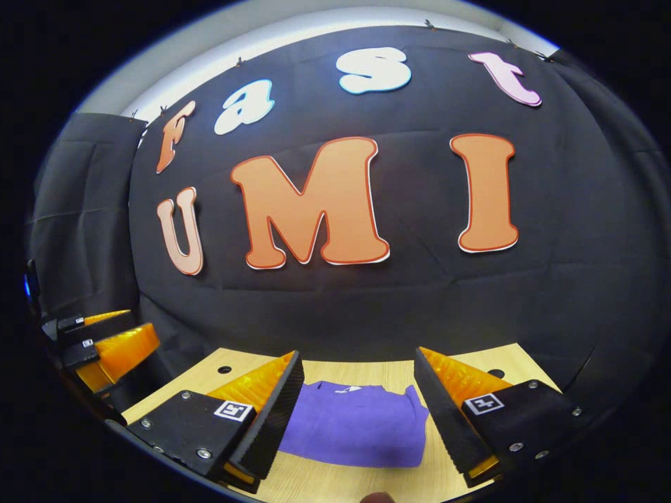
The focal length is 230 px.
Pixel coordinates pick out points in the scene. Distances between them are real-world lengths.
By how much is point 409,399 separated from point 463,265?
0.39 metres

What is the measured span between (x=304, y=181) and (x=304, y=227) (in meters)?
0.12

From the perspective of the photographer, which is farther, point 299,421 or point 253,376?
point 299,421

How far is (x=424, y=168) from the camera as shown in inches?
15.95

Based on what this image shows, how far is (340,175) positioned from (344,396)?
23.41 inches

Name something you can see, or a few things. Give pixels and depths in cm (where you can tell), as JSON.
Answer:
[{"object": "garment", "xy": [356, 433]}, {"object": "table", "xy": [390, 374], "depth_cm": 53.8}]

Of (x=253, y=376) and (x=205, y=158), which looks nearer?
(x=253, y=376)

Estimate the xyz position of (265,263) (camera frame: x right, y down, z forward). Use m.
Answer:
(-0.178, 0.034, 0.548)

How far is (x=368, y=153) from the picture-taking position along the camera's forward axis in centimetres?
42.0

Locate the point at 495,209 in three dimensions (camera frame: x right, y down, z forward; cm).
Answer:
(34.4, -10.9, 39.0)

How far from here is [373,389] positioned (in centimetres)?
46.7

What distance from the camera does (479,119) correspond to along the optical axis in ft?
1.12

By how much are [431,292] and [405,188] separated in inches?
10.83

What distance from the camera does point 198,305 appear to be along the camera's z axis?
679 mm

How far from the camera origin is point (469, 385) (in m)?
0.08

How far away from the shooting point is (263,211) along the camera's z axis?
1.656 ft

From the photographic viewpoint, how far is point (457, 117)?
1.160ft

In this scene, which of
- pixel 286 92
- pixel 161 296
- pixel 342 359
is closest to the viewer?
pixel 286 92
